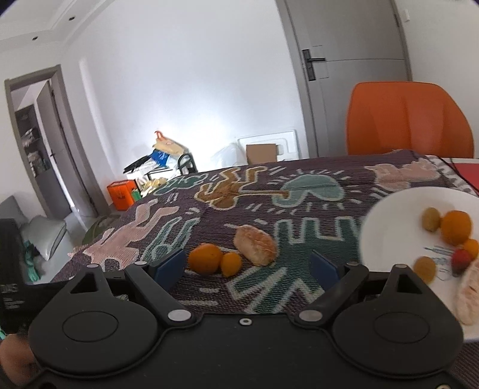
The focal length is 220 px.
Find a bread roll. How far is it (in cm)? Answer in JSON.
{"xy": [255, 244], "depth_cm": 25.3}
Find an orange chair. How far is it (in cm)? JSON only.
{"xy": [407, 123], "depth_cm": 55.7}
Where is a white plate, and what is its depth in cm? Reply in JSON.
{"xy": [389, 215], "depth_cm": 20.8}
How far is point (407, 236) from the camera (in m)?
0.196
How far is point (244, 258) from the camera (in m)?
0.257
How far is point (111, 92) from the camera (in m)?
1.851
